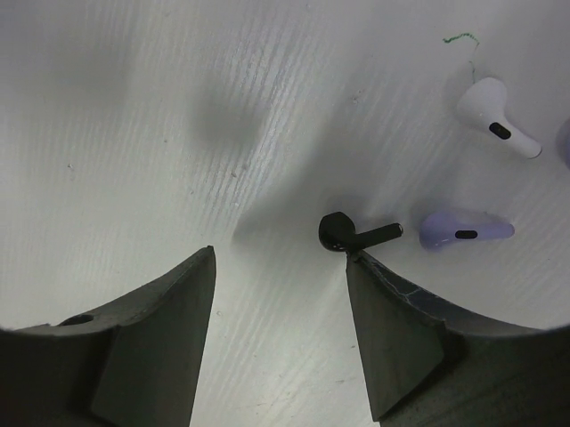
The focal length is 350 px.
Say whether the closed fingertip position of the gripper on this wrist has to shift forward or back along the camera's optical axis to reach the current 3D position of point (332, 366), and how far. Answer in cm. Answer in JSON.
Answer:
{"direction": "forward", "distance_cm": 2.8}

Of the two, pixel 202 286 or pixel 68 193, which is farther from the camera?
pixel 68 193

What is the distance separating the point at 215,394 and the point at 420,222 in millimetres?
158

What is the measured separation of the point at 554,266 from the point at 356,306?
3.06 inches

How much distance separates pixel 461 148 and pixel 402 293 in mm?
64

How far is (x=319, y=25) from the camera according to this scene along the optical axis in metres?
0.122

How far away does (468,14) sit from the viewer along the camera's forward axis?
11.0 centimetres

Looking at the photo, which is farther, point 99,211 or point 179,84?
point 99,211

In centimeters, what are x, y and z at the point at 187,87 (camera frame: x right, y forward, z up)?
(-4.0, 14.2, 5.2)

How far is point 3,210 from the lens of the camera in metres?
0.194

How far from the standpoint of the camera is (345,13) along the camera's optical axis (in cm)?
11.9

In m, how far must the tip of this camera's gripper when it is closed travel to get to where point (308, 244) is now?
0.014

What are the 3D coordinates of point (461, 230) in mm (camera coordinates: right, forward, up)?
(65, 126, -6)

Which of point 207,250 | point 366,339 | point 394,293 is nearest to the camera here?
point 394,293

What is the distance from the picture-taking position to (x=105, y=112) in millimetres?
156

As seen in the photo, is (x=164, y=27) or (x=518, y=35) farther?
(x=164, y=27)

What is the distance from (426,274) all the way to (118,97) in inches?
6.05

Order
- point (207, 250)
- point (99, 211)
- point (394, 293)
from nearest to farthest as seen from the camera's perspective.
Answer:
point (394, 293)
point (207, 250)
point (99, 211)

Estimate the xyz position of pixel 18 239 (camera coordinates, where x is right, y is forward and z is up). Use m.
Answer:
(-0.155, 0.200, -0.015)

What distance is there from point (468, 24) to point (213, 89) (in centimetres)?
9.4

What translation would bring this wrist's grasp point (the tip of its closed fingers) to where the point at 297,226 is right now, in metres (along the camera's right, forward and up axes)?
(0.007, 0.004, 0.012)

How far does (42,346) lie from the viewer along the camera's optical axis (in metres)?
0.044

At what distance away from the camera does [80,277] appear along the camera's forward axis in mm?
199

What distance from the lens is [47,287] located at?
21.0 centimetres

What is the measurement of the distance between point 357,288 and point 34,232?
7.17 inches

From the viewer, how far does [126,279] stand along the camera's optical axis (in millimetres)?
190

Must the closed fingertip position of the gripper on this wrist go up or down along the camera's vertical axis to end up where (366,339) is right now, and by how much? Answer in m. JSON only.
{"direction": "down", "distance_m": 0.025}
